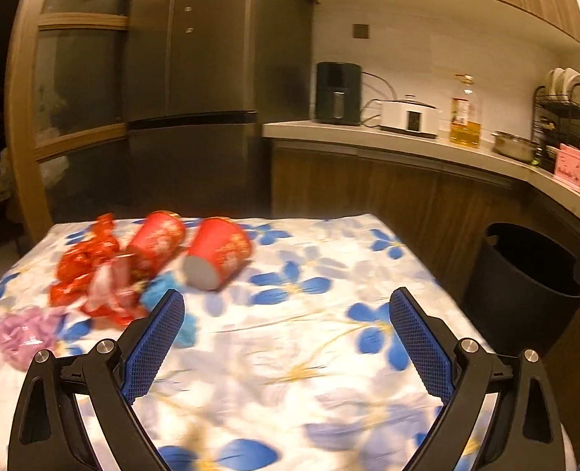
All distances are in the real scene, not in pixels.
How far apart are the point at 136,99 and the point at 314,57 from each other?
95.4 centimetres

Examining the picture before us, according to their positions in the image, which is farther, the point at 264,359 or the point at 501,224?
the point at 501,224

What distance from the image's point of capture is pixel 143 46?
0.758 m

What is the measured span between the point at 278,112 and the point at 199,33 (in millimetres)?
461

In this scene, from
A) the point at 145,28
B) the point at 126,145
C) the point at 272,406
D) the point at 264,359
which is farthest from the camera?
the point at 126,145

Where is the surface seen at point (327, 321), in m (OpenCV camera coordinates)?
(0.039, 0.090, 0.257)

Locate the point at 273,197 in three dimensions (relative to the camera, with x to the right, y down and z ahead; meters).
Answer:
(-0.066, -0.150, 1.008)

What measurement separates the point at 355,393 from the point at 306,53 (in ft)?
4.624

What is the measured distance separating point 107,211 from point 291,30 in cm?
129.1

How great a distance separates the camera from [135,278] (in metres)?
0.235

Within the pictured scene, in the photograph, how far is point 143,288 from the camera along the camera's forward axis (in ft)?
0.785

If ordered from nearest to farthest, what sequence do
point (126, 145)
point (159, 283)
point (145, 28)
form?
1. point (159, 283)
2. point (145, 28)
3. point (126, 145)

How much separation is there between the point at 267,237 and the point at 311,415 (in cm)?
30.7

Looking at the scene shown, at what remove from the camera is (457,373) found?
0.058 metres

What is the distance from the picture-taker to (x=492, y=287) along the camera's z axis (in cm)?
26.2

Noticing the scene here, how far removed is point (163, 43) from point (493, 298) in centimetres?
124.7

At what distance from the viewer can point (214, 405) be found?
167mm

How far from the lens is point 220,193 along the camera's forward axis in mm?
927

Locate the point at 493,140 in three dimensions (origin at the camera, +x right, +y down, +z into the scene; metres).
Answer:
(1.090, -0.488, 0.981)

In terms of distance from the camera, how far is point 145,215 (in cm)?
116.2

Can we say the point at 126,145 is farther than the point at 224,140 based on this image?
Yes

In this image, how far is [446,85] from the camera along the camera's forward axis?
0.980m

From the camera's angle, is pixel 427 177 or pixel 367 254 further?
pixel 427 177
